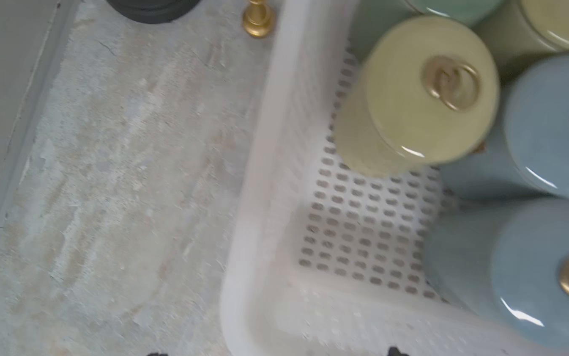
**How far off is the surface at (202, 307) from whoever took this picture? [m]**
0.238 metres

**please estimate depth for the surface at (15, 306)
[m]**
0.236 metres

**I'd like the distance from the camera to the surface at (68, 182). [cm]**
24.7 centimetres

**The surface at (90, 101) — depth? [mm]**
255 millimetres

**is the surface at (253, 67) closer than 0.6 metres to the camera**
yes

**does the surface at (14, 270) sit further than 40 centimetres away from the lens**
no

